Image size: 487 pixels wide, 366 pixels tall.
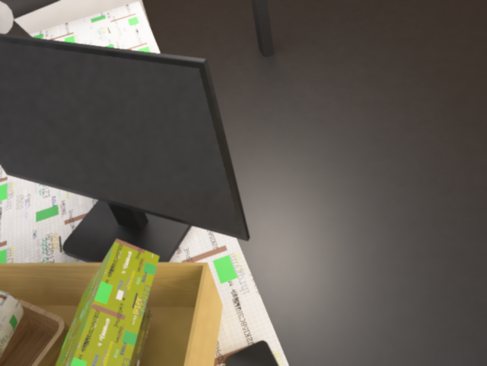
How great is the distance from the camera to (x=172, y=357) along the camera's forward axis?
2.653 feet

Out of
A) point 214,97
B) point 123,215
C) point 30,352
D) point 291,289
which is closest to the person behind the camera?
point 214,97

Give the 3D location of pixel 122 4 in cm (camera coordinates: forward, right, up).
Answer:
(169.8, -39.0, 57.1)

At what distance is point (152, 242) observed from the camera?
96.7 cm

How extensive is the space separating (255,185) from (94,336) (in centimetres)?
139.8

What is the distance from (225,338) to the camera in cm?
82.0

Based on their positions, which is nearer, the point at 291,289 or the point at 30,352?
the point at 30,352

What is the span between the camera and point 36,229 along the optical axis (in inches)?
41.50

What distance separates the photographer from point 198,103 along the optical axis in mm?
654

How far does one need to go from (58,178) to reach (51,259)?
0.157m

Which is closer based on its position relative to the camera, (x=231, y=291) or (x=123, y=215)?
(x=231, y=291)

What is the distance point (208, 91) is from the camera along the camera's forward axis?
63.3 cm

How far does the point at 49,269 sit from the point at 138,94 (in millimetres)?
330

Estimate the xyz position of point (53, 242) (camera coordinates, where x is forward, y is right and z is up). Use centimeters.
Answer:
(102.2, -36.7, -11.4)

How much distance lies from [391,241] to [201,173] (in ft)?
3.584

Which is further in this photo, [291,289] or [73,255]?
[291,289]

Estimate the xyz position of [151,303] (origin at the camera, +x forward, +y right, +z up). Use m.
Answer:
(0.872, -0.153, -0.199)

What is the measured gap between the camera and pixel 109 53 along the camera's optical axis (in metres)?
0.661

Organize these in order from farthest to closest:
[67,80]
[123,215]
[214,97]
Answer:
[123,215]
[67,80]
[214,97]

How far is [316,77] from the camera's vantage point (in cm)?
237.5

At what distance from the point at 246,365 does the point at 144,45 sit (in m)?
1.020

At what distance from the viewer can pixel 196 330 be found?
710 mm

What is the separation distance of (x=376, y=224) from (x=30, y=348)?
3.914 feet
